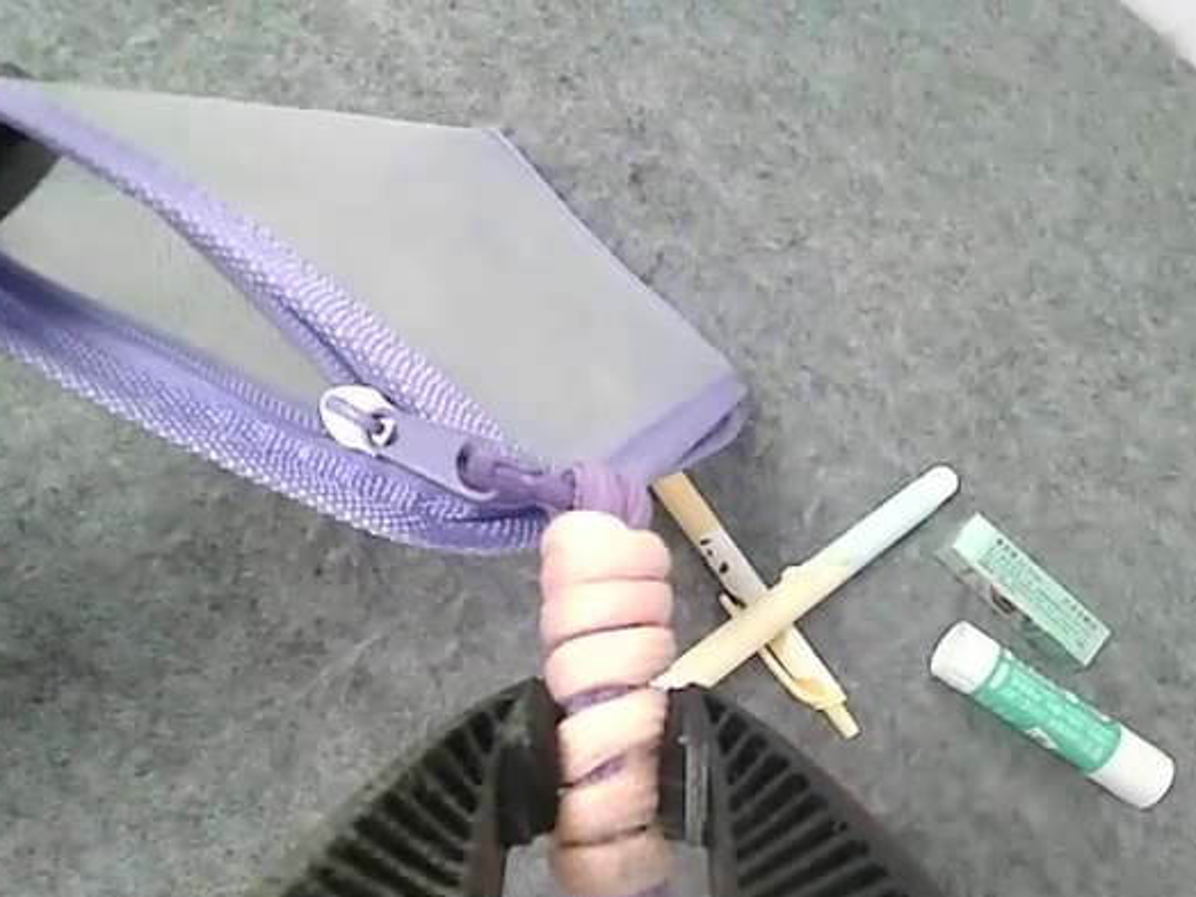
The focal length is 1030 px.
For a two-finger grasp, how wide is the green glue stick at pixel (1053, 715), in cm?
1.9cm

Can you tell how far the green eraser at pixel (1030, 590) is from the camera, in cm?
33.7cm

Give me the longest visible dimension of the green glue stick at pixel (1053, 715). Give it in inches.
3.3in

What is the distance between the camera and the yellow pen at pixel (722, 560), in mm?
328mm

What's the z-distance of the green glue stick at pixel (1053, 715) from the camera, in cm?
32.2cm

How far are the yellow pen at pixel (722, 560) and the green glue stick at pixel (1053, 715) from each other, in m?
0.114m

